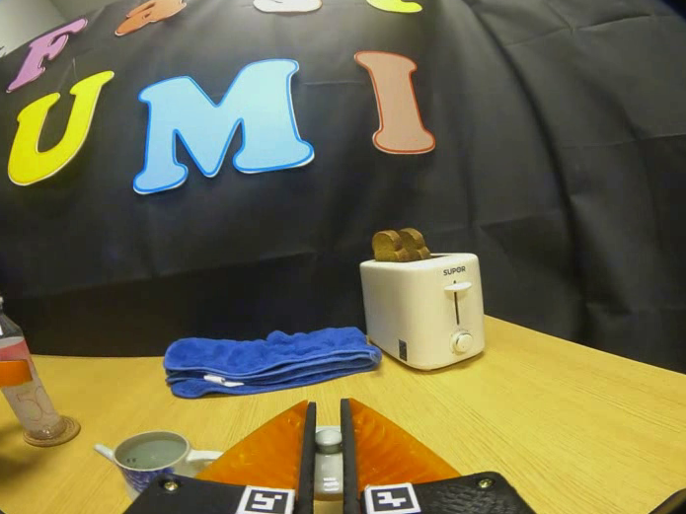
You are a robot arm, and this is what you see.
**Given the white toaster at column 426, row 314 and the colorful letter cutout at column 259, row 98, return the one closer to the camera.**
the white toaster

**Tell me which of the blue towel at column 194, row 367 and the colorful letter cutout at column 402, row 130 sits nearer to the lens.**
the blue towel

